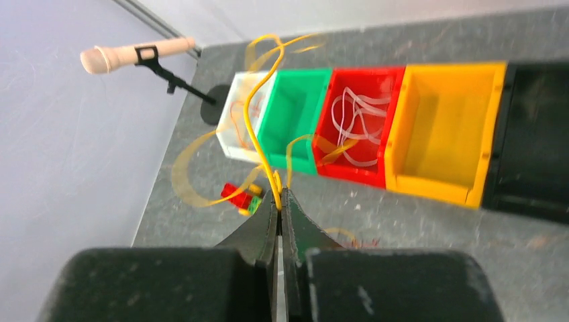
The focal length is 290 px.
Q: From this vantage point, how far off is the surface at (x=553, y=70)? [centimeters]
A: About 33.2 centimeters
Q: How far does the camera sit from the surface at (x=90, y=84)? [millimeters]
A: About 735 millimeters
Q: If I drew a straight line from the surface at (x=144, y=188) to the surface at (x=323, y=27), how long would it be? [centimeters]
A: About 69.1 centimeters
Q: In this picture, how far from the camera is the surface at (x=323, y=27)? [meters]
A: About 0.629 meters
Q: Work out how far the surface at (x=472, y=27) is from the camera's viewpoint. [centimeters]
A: About 46.7 centimeters
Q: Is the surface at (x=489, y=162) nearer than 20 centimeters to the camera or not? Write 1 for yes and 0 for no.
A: 0
